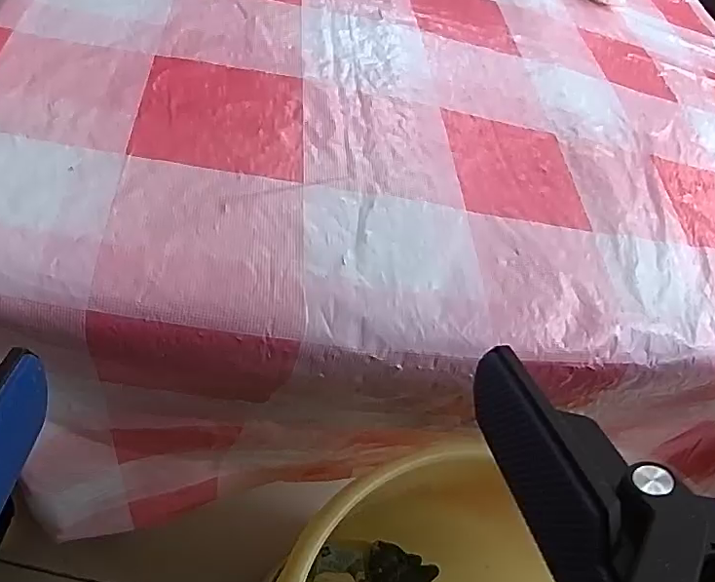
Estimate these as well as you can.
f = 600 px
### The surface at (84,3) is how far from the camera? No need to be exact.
about 0.20 metres

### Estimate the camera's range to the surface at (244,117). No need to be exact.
about 0.19 metres

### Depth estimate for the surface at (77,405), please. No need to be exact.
about 0.19 metres

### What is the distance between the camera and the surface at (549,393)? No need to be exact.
about 0.19 metres

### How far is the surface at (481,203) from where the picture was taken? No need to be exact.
about 0.20 metres

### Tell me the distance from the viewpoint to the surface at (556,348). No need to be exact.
about 0.18 metres

